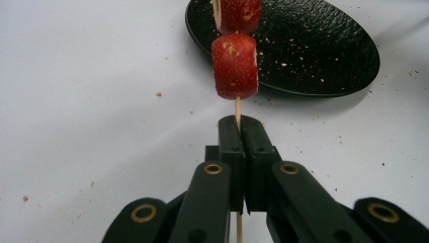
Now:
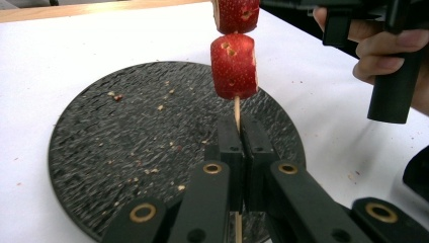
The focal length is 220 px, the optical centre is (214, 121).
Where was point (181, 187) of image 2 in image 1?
[283, 64]
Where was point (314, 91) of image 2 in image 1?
[371, 15]
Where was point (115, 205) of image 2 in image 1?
hidden
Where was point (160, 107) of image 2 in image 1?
hidden
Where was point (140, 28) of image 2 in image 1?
out of view
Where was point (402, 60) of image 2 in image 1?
out of view
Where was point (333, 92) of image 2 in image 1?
[390, 16]
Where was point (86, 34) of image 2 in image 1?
out of view
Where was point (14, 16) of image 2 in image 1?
out of view
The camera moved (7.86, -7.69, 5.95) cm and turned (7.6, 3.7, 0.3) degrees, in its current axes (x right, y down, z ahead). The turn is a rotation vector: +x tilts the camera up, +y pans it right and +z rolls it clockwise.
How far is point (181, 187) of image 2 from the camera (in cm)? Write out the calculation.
Match in image 1: (283, 64)
Lens distortion: small
With the camera's turn undone = (283, 64) rotated by (-7.6, -3.7, -0.3) degrees = (266, 95)
Parallax in y = 95 - 187 = -92 px
Pixels from centre = 95 - 121 = -26 px
Depth = (focal length * move down - pixels from centre * move ahead) / parallax = (220 * (-7.69) - (-26) * 5.95) / (-92) = (-1691.8 - (-154.7)) / (-92) = -1537.1 / (-92) = 16.7 cm
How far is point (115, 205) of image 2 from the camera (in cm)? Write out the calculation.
Match in image 1: hidden, so can't triangulate
Depth: about 14.2 cm
